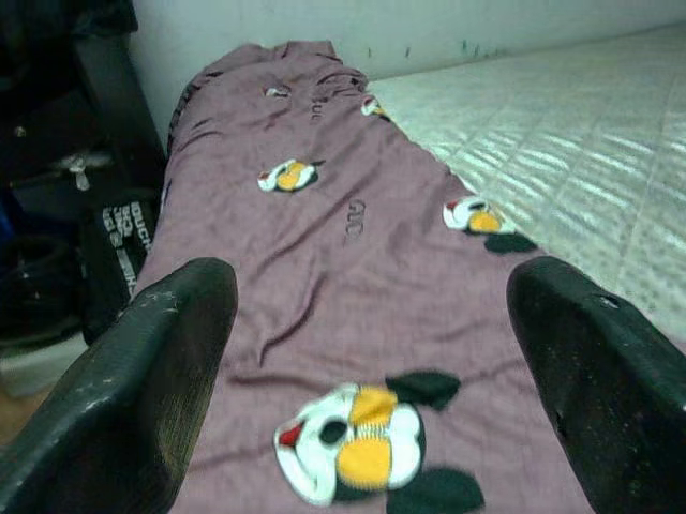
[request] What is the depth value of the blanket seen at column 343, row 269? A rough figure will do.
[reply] Close to 18 inches.
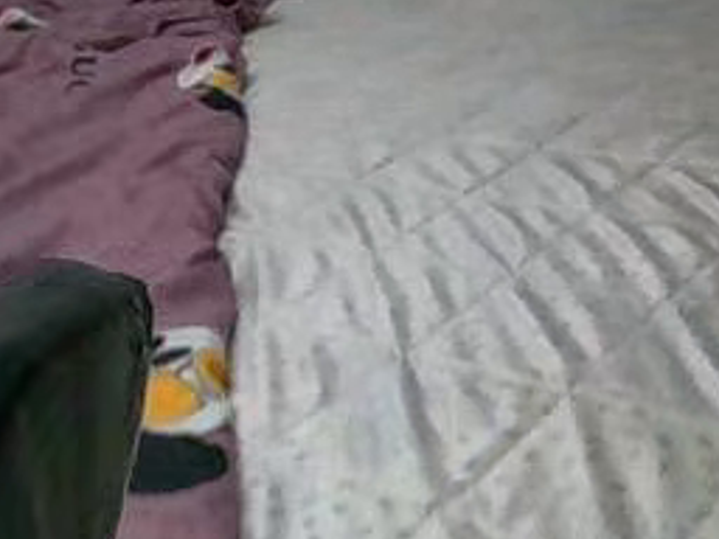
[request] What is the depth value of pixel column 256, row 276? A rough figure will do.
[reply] Close to 27 inches.
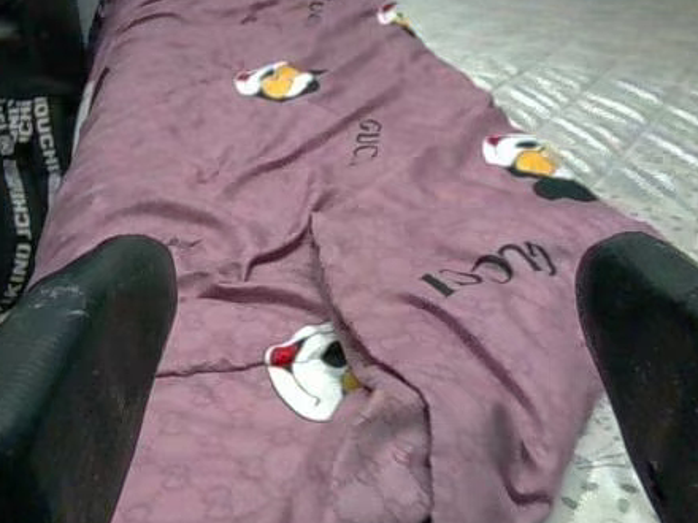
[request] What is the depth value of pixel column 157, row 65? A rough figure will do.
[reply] Close to 31 inches.
